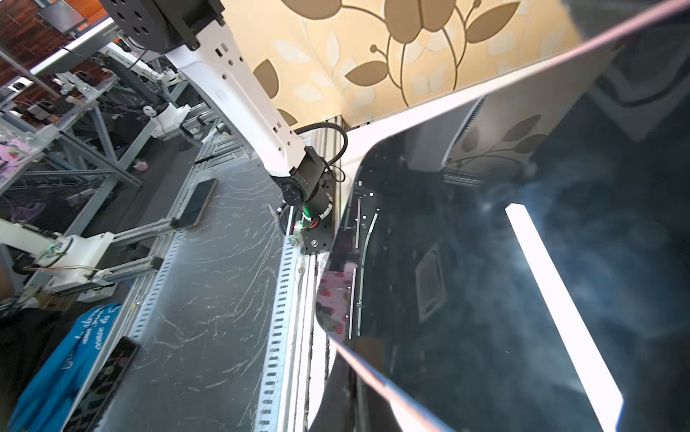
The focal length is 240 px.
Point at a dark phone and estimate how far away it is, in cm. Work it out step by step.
Location: (199, 198)
Edges: (186, 227), (209, 179)
Span in the image = √((209 − 186)² + (227 − 179)²) = 53 px
True span ≈ 16.0 cm
Depth = focal length × true span / span in the image = 240 × 16.0 / 53 = 72.5 cm
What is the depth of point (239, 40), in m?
0.565
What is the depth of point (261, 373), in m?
0.391
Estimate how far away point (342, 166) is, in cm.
59.2
